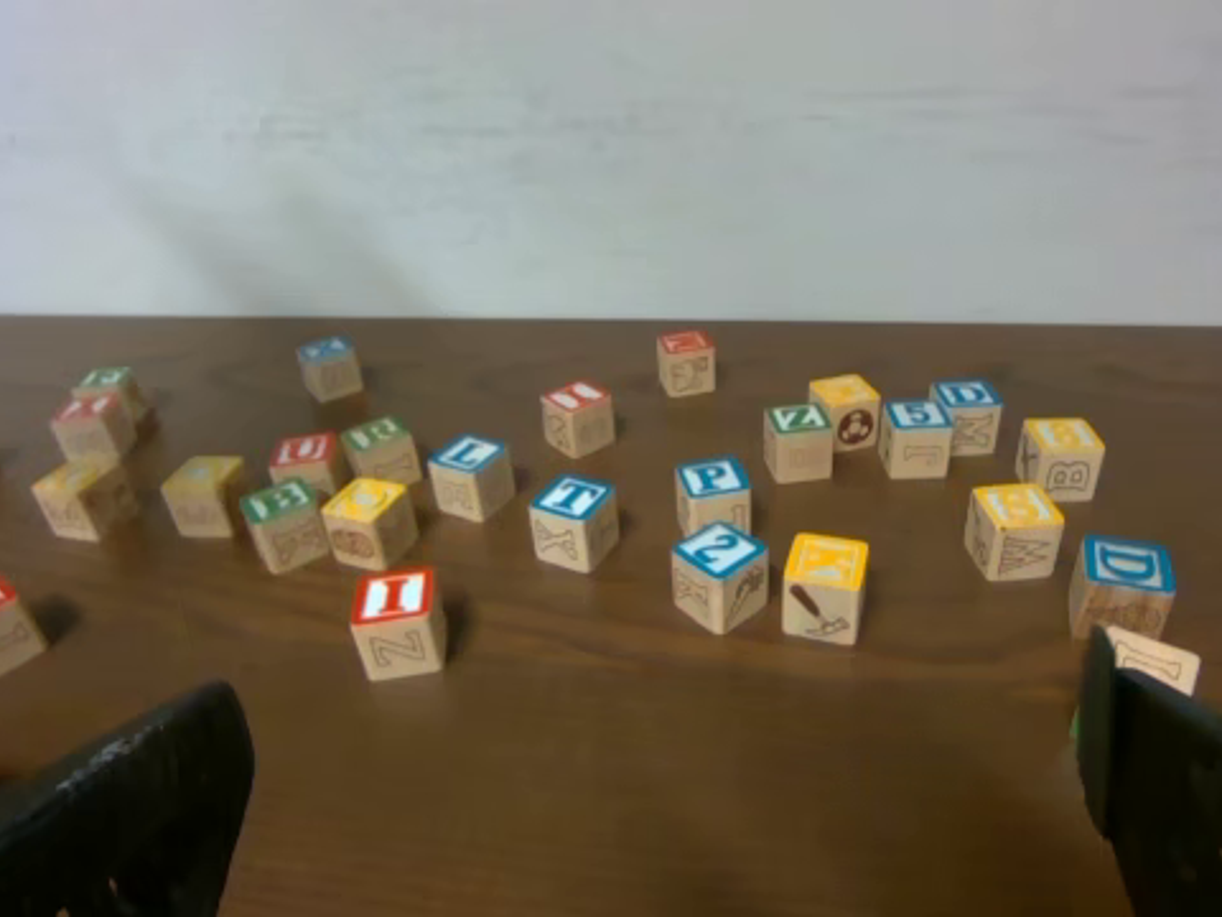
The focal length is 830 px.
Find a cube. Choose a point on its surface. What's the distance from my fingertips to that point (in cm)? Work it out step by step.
Where the fingertips would meet: pixel (657, 758), depth ~ 9.5 cm
Cube: pixel (721, 559), depth ~ 33.4 cm
Forward = object depth - fingertip depth = 33.4 - 9.5 = 23.9 cm
Right of the fingertips ~ 2.5 cm
Down from the fingertips ~ 0.7 cm
Total distance = sqrt(forward**2 + right**2 + down**2) = sqrt(23.9**2 + 2.5**2 + 0.7**2) = 24.0 cm
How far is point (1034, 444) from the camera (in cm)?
40.1
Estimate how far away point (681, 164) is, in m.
0.57
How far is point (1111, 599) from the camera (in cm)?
32.0
